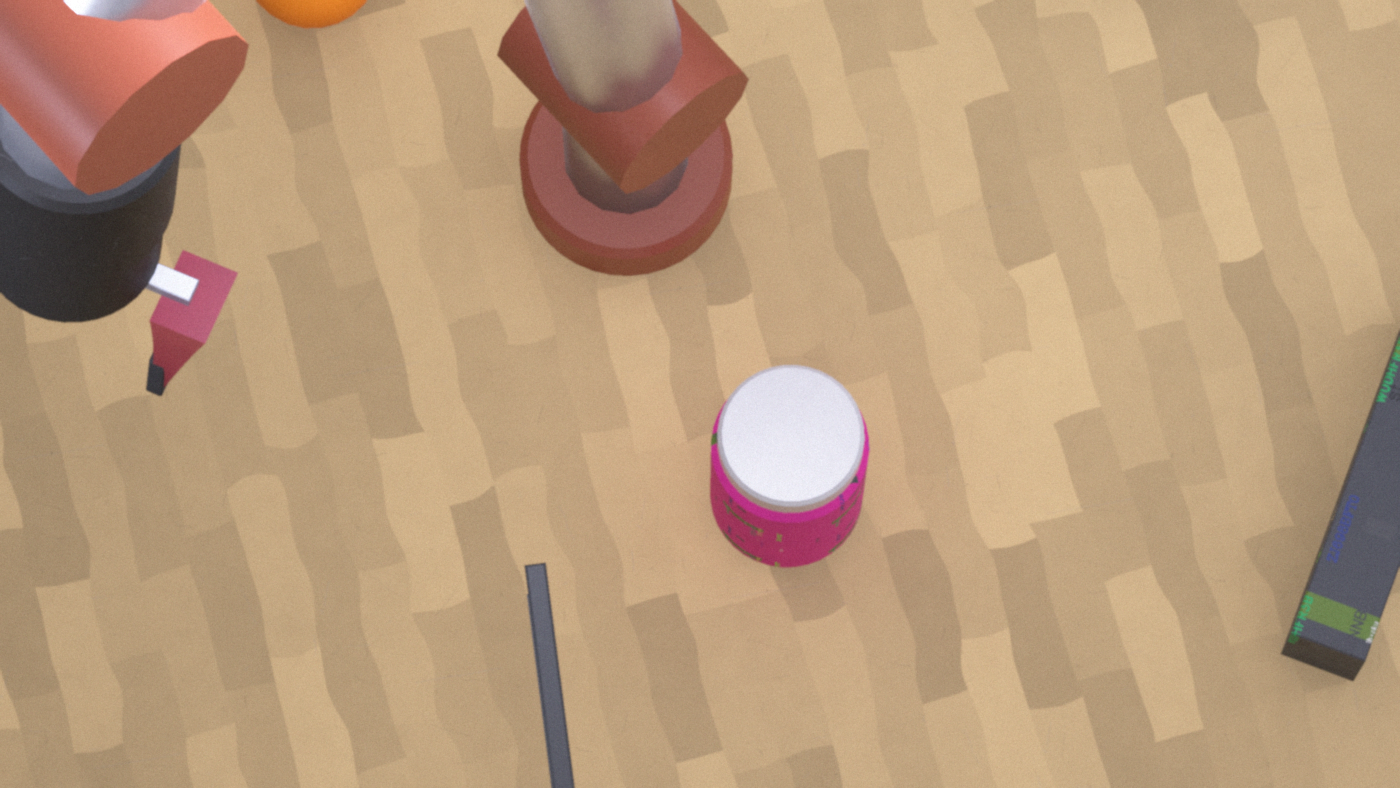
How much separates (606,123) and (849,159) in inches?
8.62

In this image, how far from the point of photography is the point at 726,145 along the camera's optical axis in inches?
93.02

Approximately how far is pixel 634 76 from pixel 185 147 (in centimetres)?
32.4

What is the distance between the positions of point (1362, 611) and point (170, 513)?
1.809ft

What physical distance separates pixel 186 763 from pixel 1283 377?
1.776ft

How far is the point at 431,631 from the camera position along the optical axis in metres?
2.33

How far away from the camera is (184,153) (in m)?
2.40

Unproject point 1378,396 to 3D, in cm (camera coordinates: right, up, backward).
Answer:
(31.2, -0.1, -232.1)

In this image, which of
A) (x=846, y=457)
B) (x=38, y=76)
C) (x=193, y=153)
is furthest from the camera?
(x=193, y=153)

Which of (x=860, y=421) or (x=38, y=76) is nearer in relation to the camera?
(x=38, y=76)

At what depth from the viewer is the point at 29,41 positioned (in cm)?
167.8

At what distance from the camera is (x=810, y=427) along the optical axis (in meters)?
2.25

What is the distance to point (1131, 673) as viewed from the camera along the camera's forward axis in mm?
2330

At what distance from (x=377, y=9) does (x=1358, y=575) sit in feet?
1.77

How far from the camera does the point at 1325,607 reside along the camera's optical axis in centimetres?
229.4

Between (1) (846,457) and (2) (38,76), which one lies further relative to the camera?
(1) (846,457)

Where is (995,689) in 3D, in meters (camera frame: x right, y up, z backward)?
(0.136, -0.136, -2.328)

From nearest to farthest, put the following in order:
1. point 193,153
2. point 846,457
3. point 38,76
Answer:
point 38,76, point 846,457, point 193,153

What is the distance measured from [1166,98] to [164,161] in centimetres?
75.4

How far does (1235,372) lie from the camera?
2.37 meters

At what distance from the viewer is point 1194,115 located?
240.3 centimetres

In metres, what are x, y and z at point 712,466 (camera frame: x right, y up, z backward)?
(0.006, -0.033, -2.272)

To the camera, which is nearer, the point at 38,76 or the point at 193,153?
the point at 38,76
